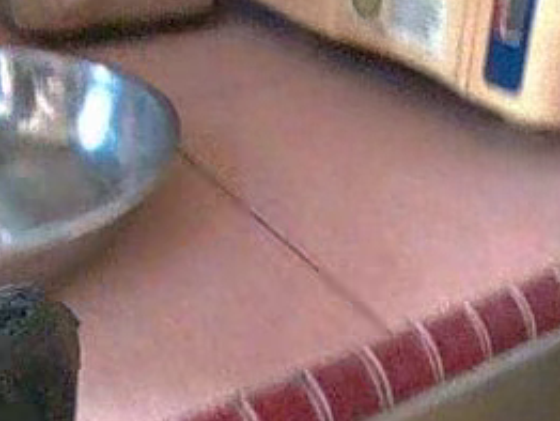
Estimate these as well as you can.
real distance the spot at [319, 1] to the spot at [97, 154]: 140 mm
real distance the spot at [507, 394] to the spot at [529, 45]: 128 mm
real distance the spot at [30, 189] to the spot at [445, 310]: 156 mm
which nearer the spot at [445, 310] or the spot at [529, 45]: the spot at [445, 310]
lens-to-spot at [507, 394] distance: 261 mm
